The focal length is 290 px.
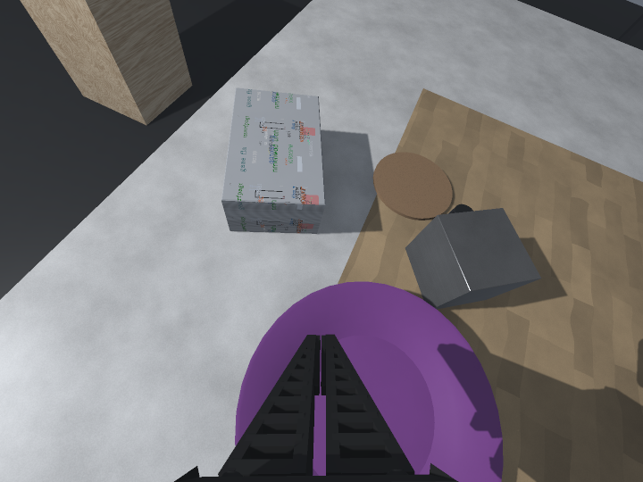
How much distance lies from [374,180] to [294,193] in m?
0.116

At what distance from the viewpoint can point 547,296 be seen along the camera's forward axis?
0.283 m

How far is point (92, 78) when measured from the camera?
1.206m

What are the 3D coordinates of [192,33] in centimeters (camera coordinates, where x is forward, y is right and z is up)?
(167.8, -75.9, 122.1)

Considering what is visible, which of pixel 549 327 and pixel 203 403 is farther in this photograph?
pixel 549 327

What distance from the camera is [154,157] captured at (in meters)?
0.287

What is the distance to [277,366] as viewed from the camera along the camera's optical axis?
0.676ft

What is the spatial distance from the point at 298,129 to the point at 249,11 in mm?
2181

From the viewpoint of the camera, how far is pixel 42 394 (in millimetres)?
191

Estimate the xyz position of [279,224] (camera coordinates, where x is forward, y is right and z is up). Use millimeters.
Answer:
(255, -38, 15)

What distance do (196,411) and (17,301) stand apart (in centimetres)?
15.8

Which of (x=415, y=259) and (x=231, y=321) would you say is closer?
(x=231, y=321)

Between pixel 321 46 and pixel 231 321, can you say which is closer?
pixel 231 321

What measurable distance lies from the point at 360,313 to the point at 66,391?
0.700 feet

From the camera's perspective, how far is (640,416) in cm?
24.4

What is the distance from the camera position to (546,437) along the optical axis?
226 mm

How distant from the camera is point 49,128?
4.077ft
